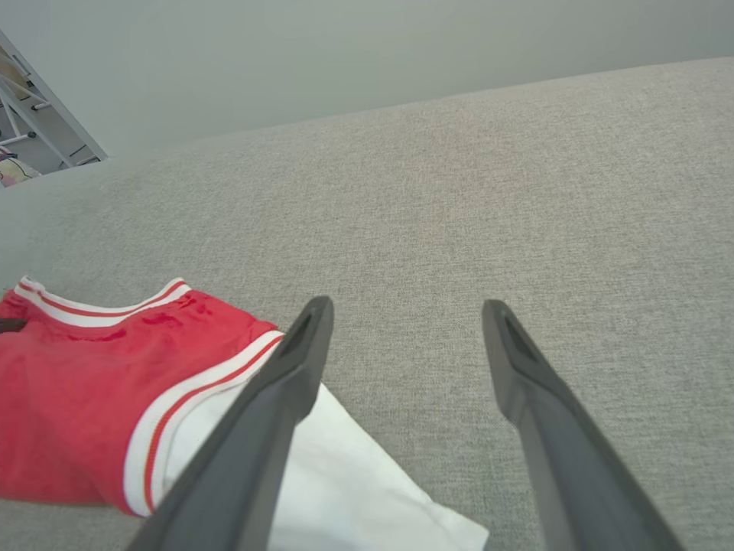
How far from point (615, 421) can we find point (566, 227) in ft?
0.36

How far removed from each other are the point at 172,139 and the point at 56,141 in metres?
1.59

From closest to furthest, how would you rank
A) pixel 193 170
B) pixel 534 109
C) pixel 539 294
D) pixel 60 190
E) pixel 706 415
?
pixel 706 415
pixel 539 294
pixel 534 109
pixel 193 170
pixel 60 190

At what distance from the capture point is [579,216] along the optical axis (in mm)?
212

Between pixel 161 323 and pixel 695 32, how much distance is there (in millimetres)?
689

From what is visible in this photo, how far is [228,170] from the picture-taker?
35.3cm

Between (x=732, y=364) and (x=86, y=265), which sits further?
(x=86, y=265)

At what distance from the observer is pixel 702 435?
0.439 ft

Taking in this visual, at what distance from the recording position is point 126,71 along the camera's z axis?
0.64m

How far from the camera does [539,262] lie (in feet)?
0.65

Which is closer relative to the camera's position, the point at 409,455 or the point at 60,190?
the point at 409,455

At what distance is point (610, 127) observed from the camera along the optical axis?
0.26 meters

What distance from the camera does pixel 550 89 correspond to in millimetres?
331

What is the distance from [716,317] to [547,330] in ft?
0.25

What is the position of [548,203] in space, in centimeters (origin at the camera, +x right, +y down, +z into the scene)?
(11.3, -4.5, 22.4)

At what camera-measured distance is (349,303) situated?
213 millimetres

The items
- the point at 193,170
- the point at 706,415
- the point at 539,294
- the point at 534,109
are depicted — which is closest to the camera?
the point at 706,415

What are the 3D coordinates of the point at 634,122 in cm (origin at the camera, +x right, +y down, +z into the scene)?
(19.8, -11.3, 25.9)

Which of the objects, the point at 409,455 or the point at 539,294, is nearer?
the point at 409,455

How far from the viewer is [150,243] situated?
303 millimetres

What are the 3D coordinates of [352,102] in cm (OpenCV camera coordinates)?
(-2.4, -28.2, 60.9)

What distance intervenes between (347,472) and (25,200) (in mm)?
519

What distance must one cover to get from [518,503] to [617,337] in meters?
0.09
